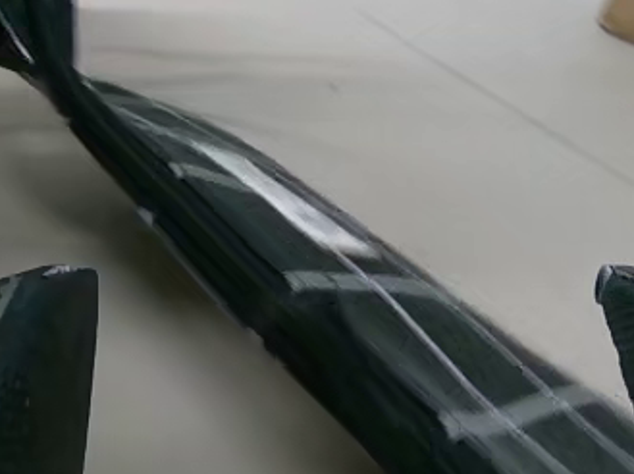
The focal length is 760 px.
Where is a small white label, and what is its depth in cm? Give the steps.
Pixel: (299, 212)
Opposite edges: (198, 142), (359, 255)
Span in the image = √((359 - 198)² + (255 - 142)²) = 197 px
Real span ≈ 5.2 cm
Distance from the camera = focal length · real span / span in the image = 760 · 5.2 / 197 = 20.1 cm
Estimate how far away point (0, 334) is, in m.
0.07
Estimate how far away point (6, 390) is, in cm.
6.7
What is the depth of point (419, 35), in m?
0.48
